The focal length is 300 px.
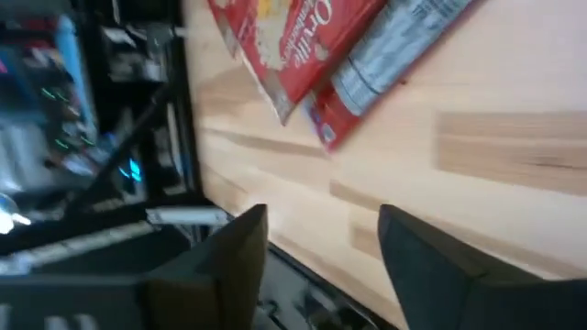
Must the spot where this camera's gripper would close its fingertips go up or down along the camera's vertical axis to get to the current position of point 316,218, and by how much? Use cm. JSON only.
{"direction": "down", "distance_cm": 3.4}

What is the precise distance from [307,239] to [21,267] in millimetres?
444

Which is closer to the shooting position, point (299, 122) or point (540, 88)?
point (540, 88)

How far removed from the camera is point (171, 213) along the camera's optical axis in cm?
53.3

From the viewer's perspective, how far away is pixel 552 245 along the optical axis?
135mm

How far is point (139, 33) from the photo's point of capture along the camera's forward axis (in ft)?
1.744

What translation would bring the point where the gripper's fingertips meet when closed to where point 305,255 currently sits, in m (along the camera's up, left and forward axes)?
(-0.083, -0.001, 0.233)

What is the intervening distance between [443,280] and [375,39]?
0.166 meters

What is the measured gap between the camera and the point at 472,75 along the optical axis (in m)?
0.149

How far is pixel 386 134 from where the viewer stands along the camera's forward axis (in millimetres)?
203

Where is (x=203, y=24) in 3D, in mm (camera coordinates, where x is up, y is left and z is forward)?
(218, 141, 449)

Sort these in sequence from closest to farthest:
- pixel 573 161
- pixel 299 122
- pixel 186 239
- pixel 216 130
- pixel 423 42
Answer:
pixel 573 161, pixel 423 42, pixel 299 122, pixel 216 130, pixel 186 239

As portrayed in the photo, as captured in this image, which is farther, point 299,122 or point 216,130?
point 216,130

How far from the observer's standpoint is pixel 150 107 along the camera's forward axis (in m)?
0.518

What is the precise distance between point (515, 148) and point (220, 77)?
0.386 metres

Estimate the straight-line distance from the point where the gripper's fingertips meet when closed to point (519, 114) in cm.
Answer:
10.6

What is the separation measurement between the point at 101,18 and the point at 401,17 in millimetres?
525

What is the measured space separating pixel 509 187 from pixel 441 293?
0.106 m

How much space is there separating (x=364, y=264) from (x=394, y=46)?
0.578 feet

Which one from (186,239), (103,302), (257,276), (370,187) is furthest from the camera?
(186,239)

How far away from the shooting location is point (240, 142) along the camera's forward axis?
0.426 meters

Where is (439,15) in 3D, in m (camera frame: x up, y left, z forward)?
(0.081, -0.076, 0.157)

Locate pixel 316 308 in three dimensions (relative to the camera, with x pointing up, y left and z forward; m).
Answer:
(-0.145, -0.021, 0.304)

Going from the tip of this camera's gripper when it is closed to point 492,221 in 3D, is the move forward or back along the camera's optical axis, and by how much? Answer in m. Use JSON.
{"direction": "forward", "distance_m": 0.045}

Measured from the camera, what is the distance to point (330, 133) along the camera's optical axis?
0.803 feet

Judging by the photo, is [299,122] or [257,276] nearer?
[257,276]

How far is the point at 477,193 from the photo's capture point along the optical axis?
0.517ft
